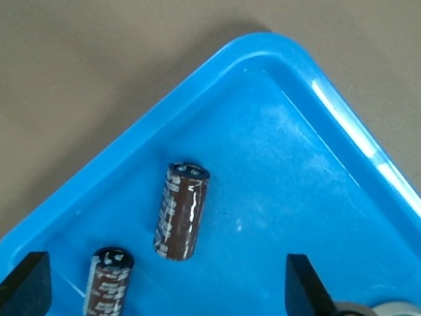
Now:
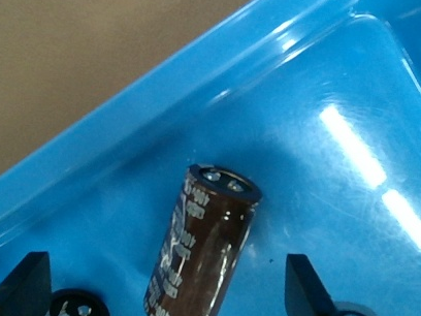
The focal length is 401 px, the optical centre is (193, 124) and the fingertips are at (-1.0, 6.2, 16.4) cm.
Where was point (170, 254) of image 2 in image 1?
[164, 214]
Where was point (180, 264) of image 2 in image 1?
[170, 218]
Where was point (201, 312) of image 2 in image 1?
[186, 243]
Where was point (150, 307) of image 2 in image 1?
[156, 246]
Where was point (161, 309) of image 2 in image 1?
[163, 245]
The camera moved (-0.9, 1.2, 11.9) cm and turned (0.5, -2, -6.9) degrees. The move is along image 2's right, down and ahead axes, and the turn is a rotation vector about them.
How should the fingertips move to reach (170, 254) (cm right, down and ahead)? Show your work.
In image 1: (164, 214)
Lens distortion: small
Without the rotation = (164, 214) rotated by (-0.5, 2, 6.9) degrees = (167, 214)
Parallax in y = 214 - 254 = -40 px
Pixels from centre = 214 - 124 = 90 px
Depth = (focal length * move down - pixels from centre * move ahead) / parallax = (401 * 1.2 - 90 * 11.9) / (-40) = (481.2 - 1071) / (-40) = -589.8 / (-40) = 14.7 cm
Right of the camera = (x - centre x) * depth / focal length = (170 - 193) * 14.7 / 401 = -0.8 cm
Down from the camera = (y - centre y) * depth / focal length = (254 - 124) * 14.7 / 401 = 4.8 cm
From the fingertips = (right, down, depth) - fingertips = (-0.8, 4.8, 14.7) - (-1.0, 6.2, 16.4) = (0.2, -1.4, -1.7) cm
Would closing now pinch that exact spot? maybe
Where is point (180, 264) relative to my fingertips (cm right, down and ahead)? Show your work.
In image 1: (170, 218)
Lens distortion: small
Without the rotation = (170, 218) rotated by (-0.5, 2, 6.9) degrees = (173, 219)
Parallax in y = 219 - 264 = -45 px
Pixels from centre = 219 - 124 = 95 px
Depth = (focal length * move down - pixels from centre * move ahead) / parallax = (401 * 1.2 - 95 * 11.9) / (-45) = (481.2 - 1130.5) / (-45) = -649.3 / (-45) = 14.4 cm
Right of the camera = (x - centre x) * depth / focal length = (180 - 193) * 14.4 / 401 = -0.5 cm
Down from the camera = (y - centre y) * depth / focal length = (264 - 124) * 14.4 / 401 = 5.0 cm
From the fingertips = (right, down, depth) - fingertips = (-0.5, 5.0, 14.4) - (-1.0, 6.2, 16.4) = (0.5, -1.2, -2.0) cm
Would closing now pinch that exact spot? maybe
